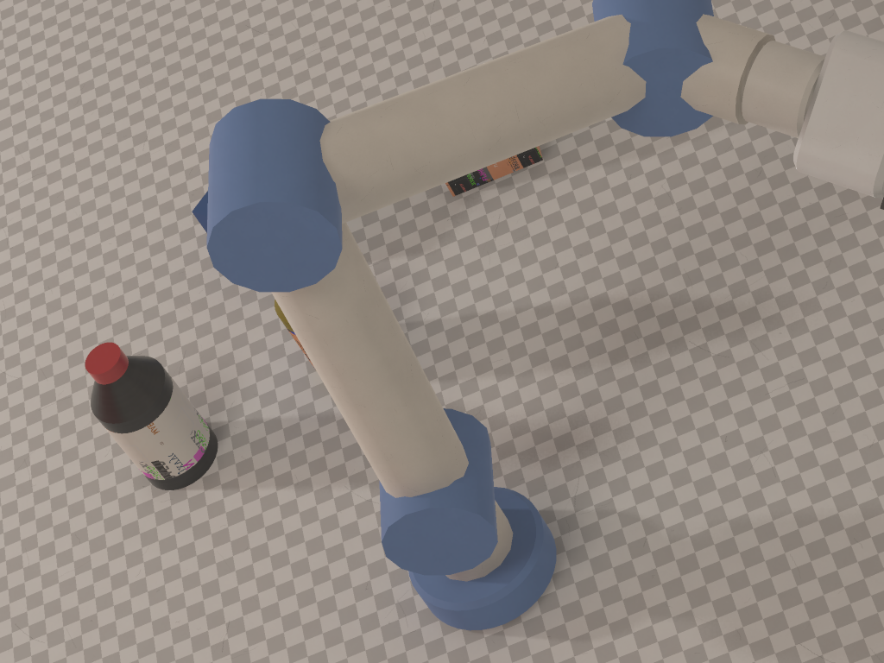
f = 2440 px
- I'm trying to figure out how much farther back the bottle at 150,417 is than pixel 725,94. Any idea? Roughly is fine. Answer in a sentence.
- The distance from the camera to the bottle at 150,417 exceeds that to pixel 725,94 by 1 ft.
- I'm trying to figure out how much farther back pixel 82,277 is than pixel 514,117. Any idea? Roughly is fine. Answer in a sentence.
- The distance from the camera to pixel 82,277 exceeds that to pixel 514,117 by 2 ft.
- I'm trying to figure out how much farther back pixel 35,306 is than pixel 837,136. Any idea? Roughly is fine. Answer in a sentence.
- The distance from the camera to pixel 35,306 exceeds that to pixel 837,136 by 2 ft.
